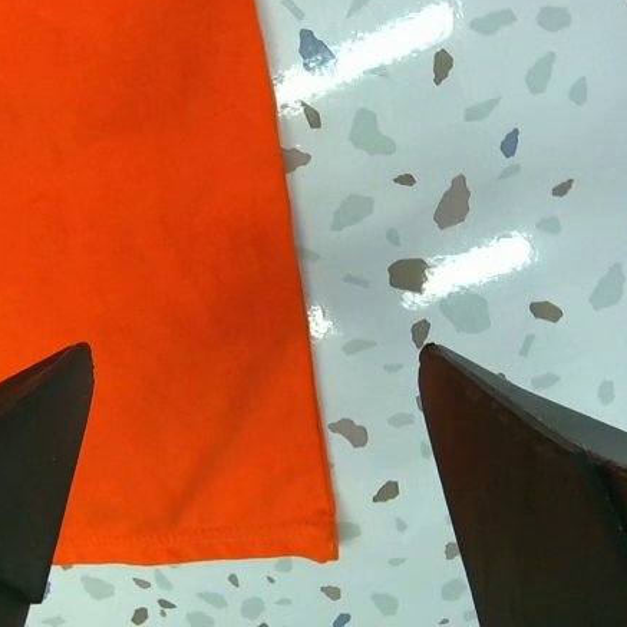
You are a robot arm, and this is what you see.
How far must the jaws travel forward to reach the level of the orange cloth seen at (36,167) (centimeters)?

12.3 centimeters

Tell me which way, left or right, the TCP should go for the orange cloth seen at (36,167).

left

